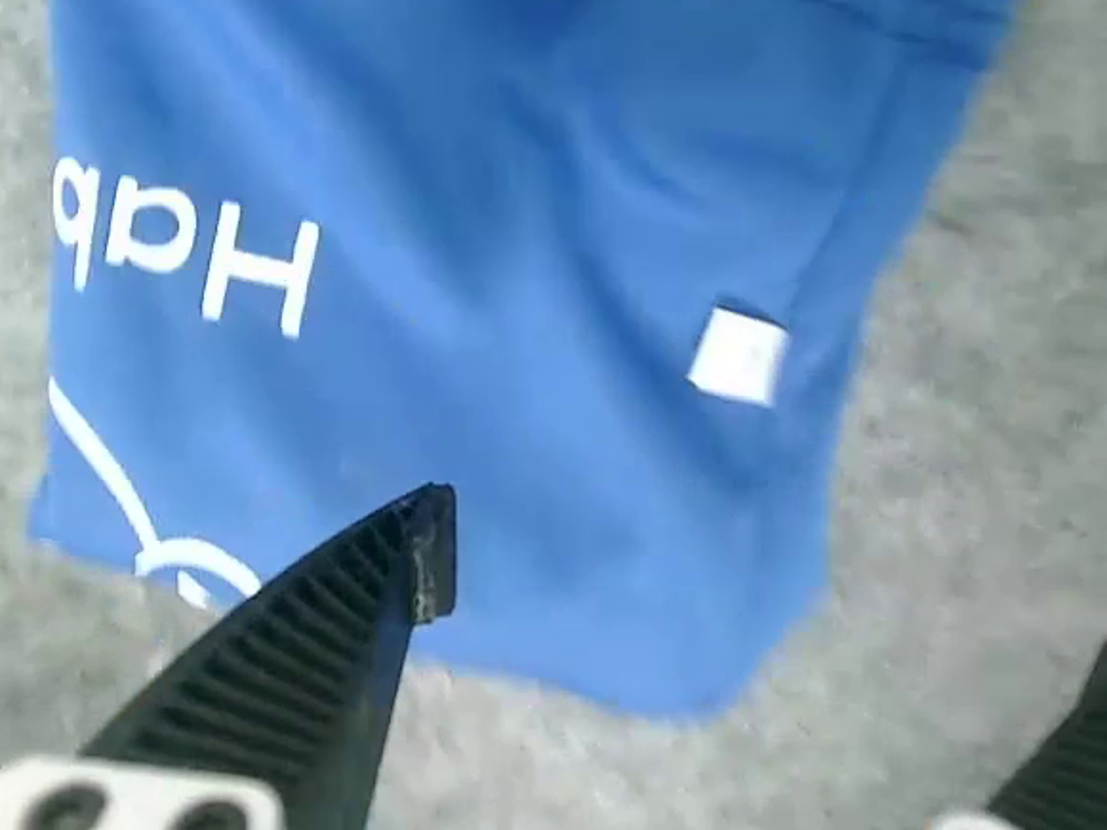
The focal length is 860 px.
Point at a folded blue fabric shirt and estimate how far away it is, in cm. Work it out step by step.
Location: (519, 240)
Edges: (51, 294), (861, 319)
Size in the image = √((861 − 51)² + (319 − 294)²) = 810 px
True size ≈ 16.5 cm
Depth = focal length × true size / size in the image = 860 × 16.5 / 810 = 17.5 cm
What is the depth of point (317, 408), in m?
0.185
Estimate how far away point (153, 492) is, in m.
0.194
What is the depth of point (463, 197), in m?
0.166
